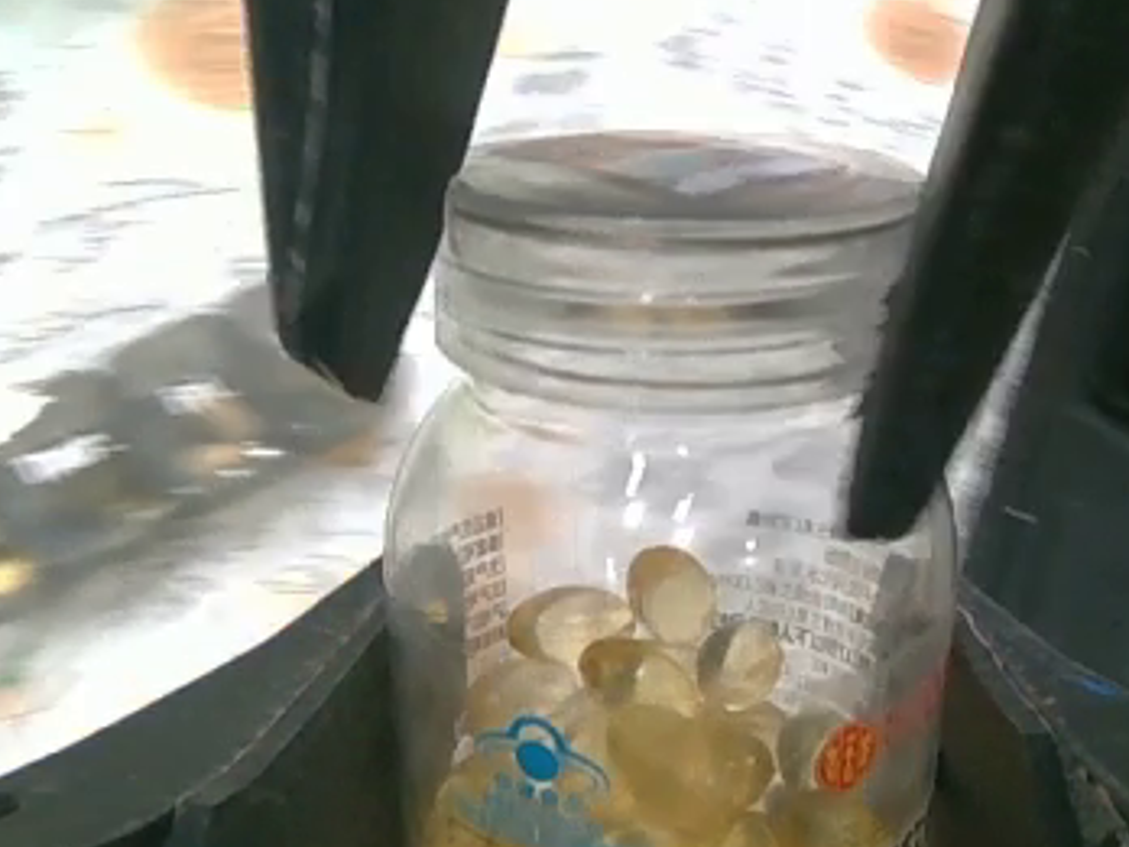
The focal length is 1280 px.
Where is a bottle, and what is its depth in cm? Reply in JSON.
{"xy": [666, 689], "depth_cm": 9.5}
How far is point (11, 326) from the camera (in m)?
0.290
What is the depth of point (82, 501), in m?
0.254
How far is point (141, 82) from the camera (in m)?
0.330
